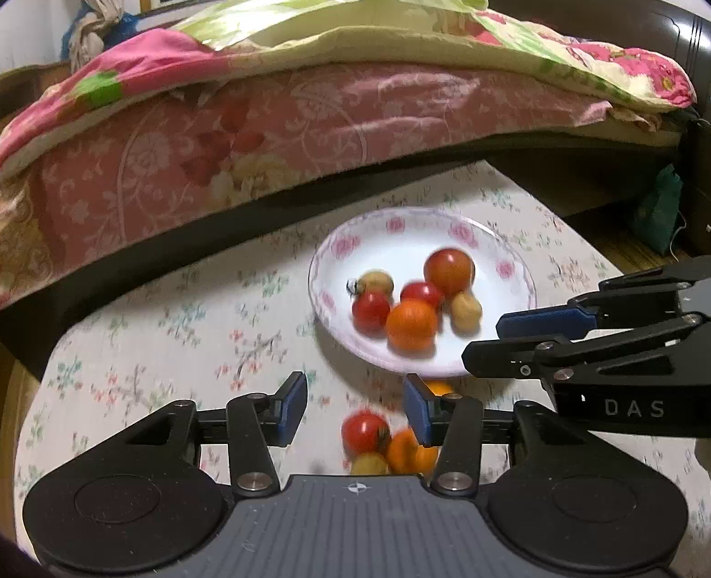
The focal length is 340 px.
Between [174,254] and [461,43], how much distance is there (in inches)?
15.49

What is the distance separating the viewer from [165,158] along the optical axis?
0.249m

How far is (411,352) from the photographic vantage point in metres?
0.238

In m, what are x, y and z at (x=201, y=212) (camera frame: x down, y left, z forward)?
(-0.071, 0.141, 0.283)

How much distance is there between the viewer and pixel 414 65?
12.53 inches

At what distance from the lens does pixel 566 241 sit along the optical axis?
0.340 m

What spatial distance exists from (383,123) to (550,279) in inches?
9.02

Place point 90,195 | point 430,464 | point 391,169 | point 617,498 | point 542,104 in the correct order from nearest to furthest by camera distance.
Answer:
point 617,498 < point 430,464 < point 90,195 < point 391,169 < point 542,104

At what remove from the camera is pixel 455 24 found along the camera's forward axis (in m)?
0.483

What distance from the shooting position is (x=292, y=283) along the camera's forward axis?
0.300m

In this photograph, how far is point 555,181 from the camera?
511 millimetres

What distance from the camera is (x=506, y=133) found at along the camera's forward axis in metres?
0.401

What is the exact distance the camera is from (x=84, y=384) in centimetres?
21.4

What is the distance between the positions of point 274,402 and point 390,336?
0.431ft

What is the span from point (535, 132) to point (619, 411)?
487mm

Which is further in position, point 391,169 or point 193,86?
point 391,169

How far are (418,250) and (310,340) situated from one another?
0.441ft

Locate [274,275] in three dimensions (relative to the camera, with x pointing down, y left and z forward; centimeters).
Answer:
(-1.3, 7.5, 30.7)

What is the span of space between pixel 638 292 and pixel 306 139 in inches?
11.33

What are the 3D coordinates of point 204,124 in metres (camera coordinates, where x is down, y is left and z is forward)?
(-0.145, 0.132, 0.251)

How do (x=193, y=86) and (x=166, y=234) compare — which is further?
(x=166, y=234)

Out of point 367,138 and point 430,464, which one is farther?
point 367,138

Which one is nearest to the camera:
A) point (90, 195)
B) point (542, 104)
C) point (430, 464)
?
point (430, 464)
